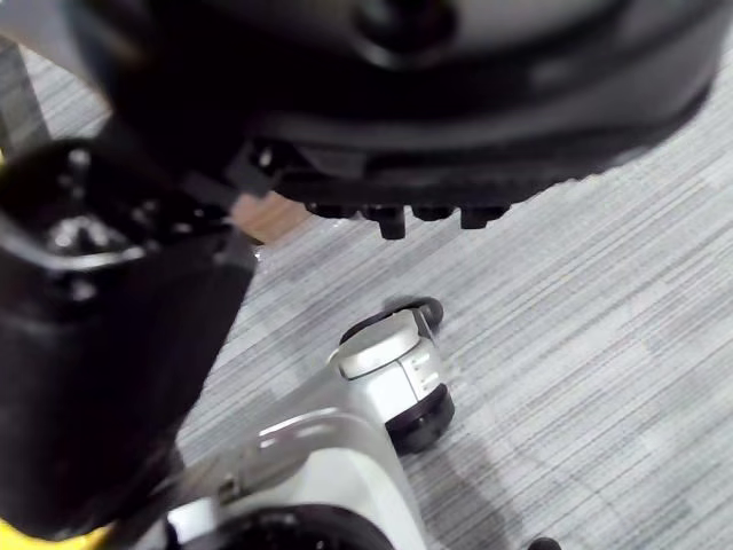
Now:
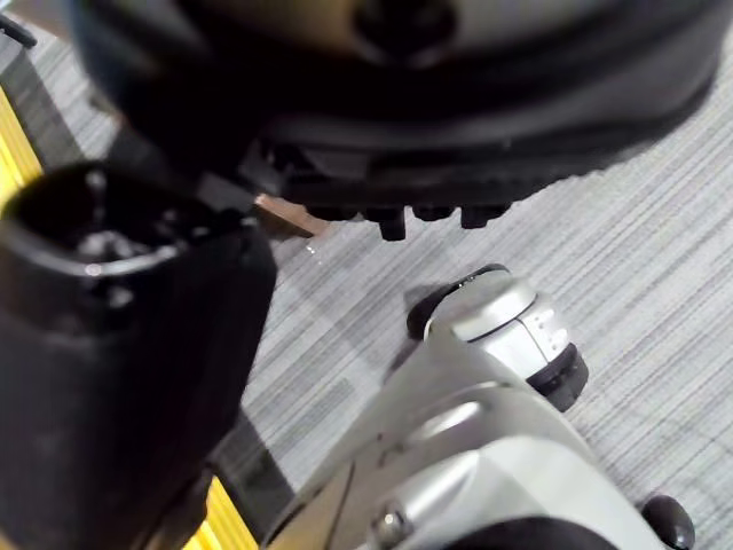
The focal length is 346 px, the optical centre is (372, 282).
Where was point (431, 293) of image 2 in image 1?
[366, 318]
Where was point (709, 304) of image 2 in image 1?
[611, 365]
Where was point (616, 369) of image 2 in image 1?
[523, 413]
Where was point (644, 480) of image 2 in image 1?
[532, 521]
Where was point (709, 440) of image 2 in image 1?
[594, 491]
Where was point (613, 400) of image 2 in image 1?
[515, 442]
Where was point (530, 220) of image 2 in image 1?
[469, 264]
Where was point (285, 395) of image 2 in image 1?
[207, 398]
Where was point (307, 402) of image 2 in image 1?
[228, 408]
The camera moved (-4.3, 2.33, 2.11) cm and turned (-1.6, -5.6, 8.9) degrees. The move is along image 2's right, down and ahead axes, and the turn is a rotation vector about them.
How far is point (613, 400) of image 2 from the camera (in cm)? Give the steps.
Same point in image 1: (515, 442)
Lens distortion: small
With the camera's turn undone = (515, 442) rotated by (1.6, 5.6, -8.9) degrees = (578, 411)
Disparity in x = 578 − 613 = -35 px
Pixels from centre = 578 − 372 = 206 px
Depth = (focal length × move right − pixels from centre × move ahead) / disparity = (346 × (-4.3) − 206 × 2.11) / (-35) = (-1487.8 − 434.66) / (-35) = -1922.46 / (-35) = 54.9 cm
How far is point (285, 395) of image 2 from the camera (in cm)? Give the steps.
Same point in image 1: (207, 398)
Lens distortion: small
With the camera's turn undone = (207, 398) rotated by (1.6, 5.6, -8.9) degrees = (266, 404)
Disparity in x = 266 − 285 = -19 px
Pixels from centre = 266 − 372 = -106 px
Depth = (focal length × move right − pixels from centre × move ahead) / disparity = (346 × (-4.3) − (-106) × 2.11) / (-19) = (-1487.8 − (-223.66)) / (-19) = -1264.14 / (-19) = 66.5 cm
